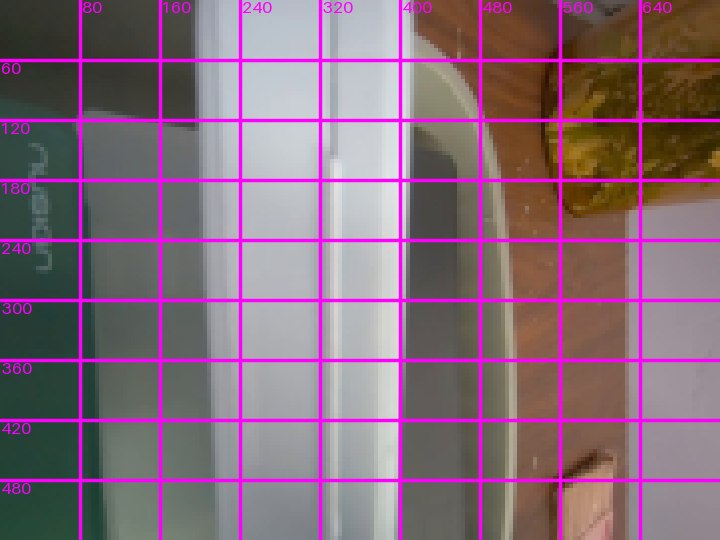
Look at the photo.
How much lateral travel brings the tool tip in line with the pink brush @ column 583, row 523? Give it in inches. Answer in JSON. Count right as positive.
{"right_in": 11.2}
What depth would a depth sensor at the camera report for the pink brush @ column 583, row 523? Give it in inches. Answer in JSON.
{"result_in": 15.4}
